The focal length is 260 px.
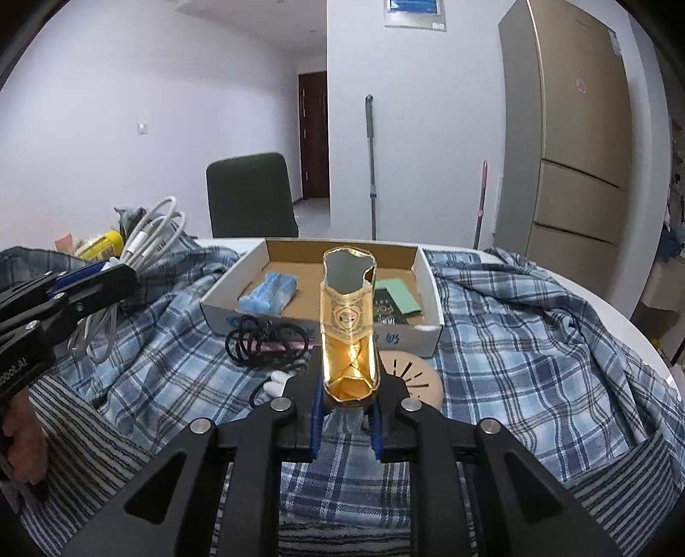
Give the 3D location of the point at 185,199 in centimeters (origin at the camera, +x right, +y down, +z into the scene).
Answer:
(-128.5, -72.1, 181.7)

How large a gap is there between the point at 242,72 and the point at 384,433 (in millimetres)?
3246

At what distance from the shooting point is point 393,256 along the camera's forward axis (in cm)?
38.3

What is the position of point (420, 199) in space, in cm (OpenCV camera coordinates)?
(42.7, -46.9, 132.4)

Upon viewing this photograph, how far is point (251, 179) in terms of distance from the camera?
986mm

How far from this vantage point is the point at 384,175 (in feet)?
4.304

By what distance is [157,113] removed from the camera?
1248 millimetres

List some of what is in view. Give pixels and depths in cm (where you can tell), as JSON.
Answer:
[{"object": "cardboard box", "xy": [428, 295]}, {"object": "beige round disc", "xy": [410, 372], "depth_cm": 20.4}, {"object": "blue plaid cloth", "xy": [534, 334], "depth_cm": 25.0}, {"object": "blue packet", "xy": [268, 291], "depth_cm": 28.5}, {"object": "chair", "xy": [251, 195], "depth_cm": 102.6}, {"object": "open gold soft pack", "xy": [349, 325], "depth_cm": 9.1}]

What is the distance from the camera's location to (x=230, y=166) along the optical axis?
3.042 feet

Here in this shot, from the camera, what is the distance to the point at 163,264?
0.303m

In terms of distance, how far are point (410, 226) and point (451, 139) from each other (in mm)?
548

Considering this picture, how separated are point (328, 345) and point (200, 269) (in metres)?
0.315

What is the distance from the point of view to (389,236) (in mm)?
1469

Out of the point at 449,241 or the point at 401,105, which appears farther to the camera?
the point at 449,241

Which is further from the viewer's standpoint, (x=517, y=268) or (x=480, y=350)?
(x=517, y=268)

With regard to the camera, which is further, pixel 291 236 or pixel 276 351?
pixel 291 236

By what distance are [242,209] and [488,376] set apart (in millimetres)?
1098

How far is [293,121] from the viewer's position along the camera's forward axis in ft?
11.324
